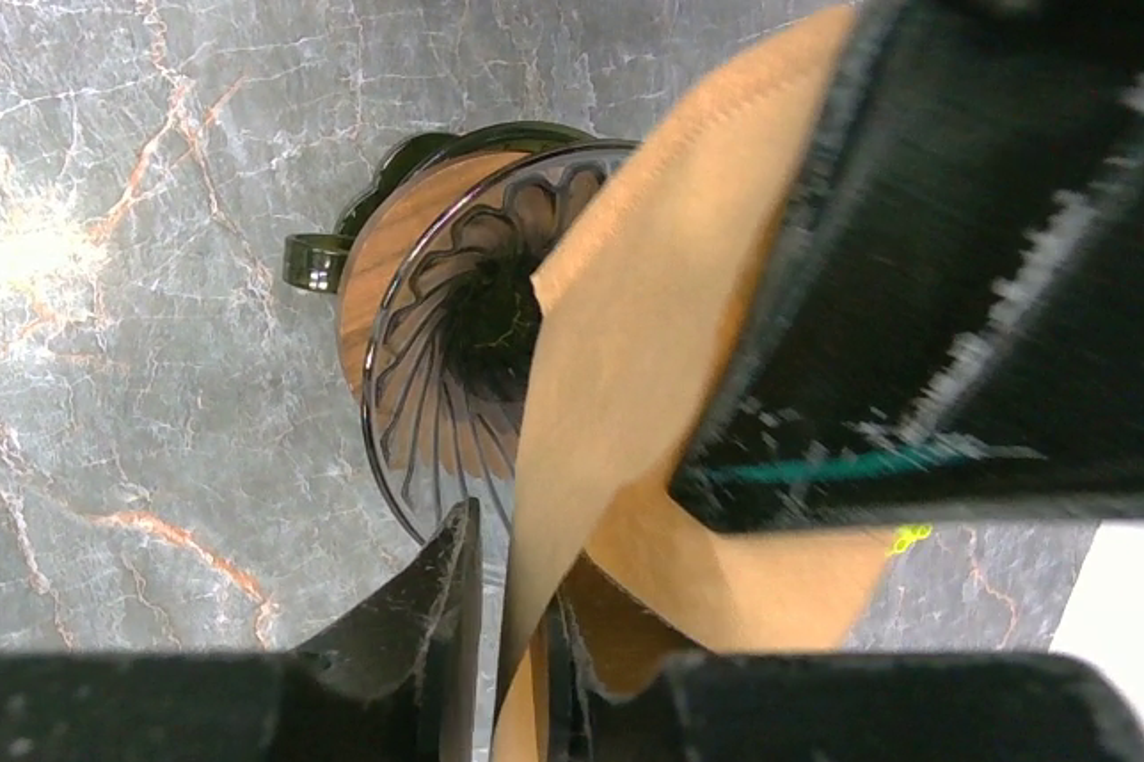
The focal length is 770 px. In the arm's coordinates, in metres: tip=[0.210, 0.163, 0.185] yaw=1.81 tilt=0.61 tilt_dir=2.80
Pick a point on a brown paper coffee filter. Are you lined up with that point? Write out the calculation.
Brown paper coffee filter: pixel (649, 274)
Where the gripper would land, going straight down: (405, 391)
Offset right in the image ≈ 0.009 m
Offset up in the image ≈ 0.051 m
Image right, in the arm's axes = (cos(yaw), sin(yaw)) = (cos(1.81), sin(1.81)) = (-0.237, 0.972)
Image up, in the arm's axes = (-sin(yaw), cos(yaw)) = (-0.972, -0.237)
Move = offset right × image right + offset up × image up = 0.009 × (-0.237, 0.972) + 0.051 × (-0.972, -0.237) = (-0.052, -0.003) m
New position = tip + move = (0.210, 0.163) + (-0.052, -0.003) = (0.158, 0.160) m
Length of the move = √((-0.052)² + (-0.003)²) = 0.052 m
Lined up (within 0.02 m)? 0.052 ≥ 0.02, so no
